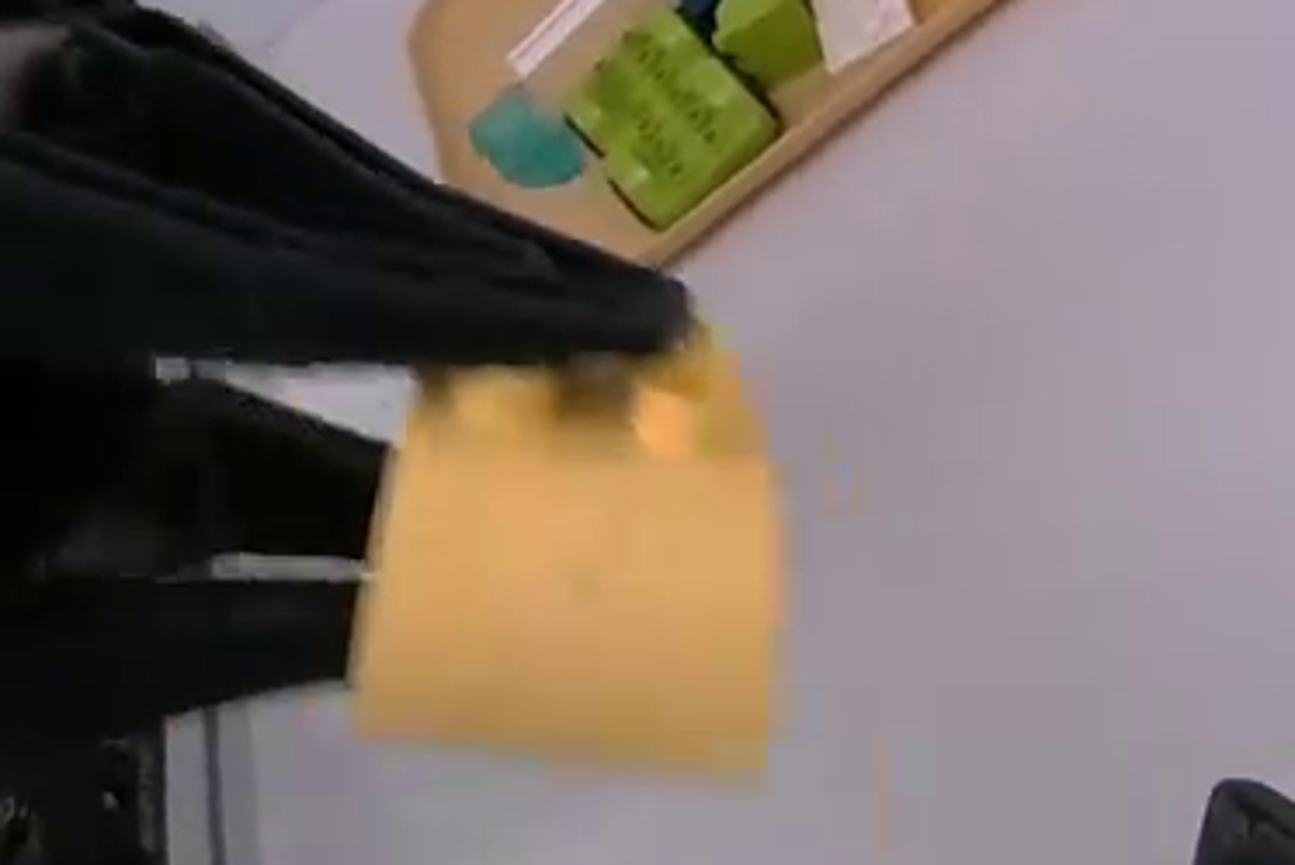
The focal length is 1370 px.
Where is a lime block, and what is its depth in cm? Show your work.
Location: (668, 116)
Opposite edges: (605, 176), (723, 63)
Span in pixels = √((723 − 605)² + (176 − 63)²) = 163 px
Physical span ≈ 5.8 cm
Distance = focal length × physical span ÷ span in pixels = 1370 × 5.8 ÷ 163 = 48.7 cm
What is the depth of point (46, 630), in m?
0.118
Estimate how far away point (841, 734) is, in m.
0.361
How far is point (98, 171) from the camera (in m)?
0.109
